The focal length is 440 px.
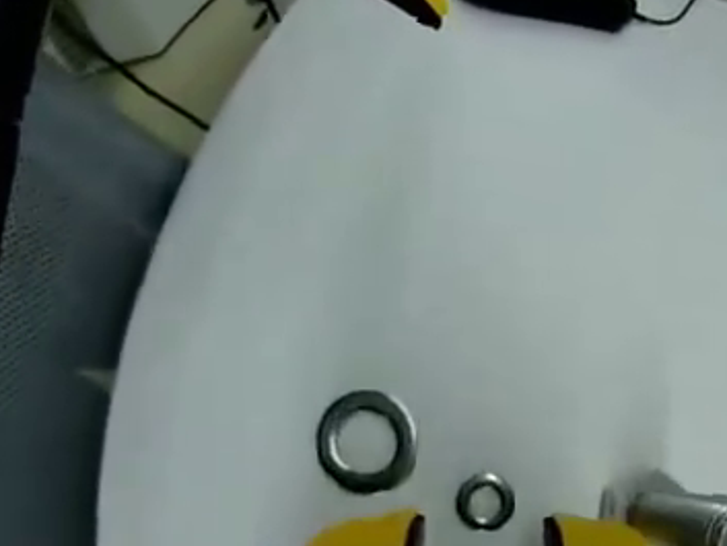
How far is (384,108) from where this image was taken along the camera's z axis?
0.204 m

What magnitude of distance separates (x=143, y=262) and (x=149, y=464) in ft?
0.325

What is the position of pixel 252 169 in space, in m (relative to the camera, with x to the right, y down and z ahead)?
(-0.056, -0.051, 0.206)

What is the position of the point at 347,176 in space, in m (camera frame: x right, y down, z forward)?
(-0.008, -0.043, 0.190)

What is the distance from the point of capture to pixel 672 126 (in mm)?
167

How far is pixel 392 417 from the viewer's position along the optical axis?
14.1 centimetres

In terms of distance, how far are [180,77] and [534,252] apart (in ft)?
5.757

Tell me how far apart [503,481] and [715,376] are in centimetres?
9.0

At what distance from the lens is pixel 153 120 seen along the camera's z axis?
4.593ft

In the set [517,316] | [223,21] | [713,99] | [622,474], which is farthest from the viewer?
[223,21]

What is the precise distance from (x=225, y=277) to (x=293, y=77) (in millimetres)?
124

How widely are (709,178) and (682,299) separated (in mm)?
70

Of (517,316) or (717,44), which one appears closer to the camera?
(517,316)

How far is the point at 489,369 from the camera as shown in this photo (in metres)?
0.141

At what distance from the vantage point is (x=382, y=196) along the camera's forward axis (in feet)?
0.594

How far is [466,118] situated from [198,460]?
185 mm

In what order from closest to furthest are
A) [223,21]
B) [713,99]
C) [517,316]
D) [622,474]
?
[622,474] < [517,316] < [713,99] < [223,21]

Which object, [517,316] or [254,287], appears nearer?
[517,316]

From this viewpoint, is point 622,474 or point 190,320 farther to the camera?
point 190,320

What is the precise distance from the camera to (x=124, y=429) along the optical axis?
0.167 metres

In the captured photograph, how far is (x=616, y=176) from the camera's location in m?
0.162

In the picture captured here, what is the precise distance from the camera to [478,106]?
0.632 ft

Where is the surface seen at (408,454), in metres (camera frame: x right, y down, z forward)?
(0.013, 0.059, 0.134)
